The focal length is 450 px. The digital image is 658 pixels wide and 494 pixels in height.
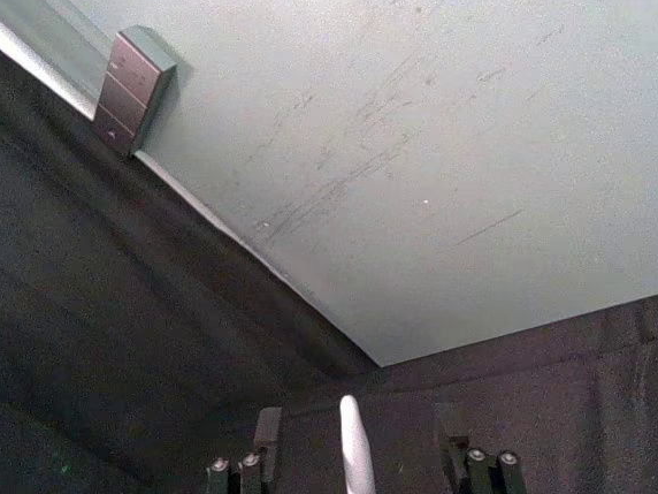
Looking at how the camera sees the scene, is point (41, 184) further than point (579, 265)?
Yes

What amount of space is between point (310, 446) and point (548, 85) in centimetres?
50.9

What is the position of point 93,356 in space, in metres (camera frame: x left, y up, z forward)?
(0.471, -0.219, 0.897)

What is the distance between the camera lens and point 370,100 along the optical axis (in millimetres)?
655

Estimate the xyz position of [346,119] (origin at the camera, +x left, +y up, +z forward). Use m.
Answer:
(-0.027, 0.194, 0.692)

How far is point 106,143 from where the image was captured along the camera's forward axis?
3.026 ft

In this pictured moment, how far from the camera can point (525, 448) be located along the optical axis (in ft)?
0.997

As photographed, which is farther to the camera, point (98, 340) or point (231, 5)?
point (98, 340)

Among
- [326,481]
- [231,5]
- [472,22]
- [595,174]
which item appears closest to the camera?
[326,481]

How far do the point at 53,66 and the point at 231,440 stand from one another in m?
0.785

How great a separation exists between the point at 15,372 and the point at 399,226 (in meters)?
0.757

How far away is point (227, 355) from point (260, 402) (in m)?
0.287

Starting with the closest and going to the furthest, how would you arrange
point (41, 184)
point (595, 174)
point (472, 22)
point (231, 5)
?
point (472, 22), point (595, 174), point (231, 5), point (41, 184)

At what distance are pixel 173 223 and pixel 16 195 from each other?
11.68 inches

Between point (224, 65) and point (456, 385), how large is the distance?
23.22 inches

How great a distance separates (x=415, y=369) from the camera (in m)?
0.457

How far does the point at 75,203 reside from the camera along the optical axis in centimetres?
91.7

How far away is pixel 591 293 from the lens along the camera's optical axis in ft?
2.320

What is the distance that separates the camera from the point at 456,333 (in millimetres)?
906

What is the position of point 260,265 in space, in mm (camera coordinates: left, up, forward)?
(150, -40, 993)

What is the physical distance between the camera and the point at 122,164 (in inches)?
36.75

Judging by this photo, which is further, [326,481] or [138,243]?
[138,243]

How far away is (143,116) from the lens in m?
0.827
